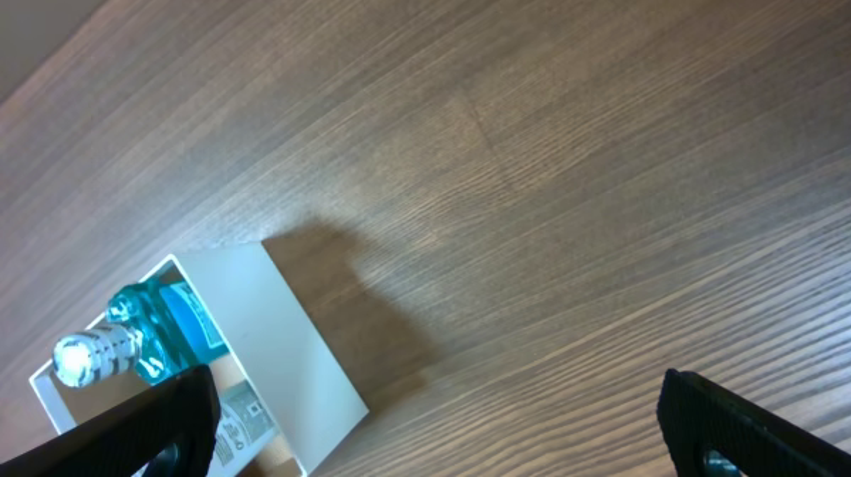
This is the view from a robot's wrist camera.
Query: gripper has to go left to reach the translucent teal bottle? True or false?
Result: true
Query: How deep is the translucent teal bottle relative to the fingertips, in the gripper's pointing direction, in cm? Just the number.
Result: 16.8
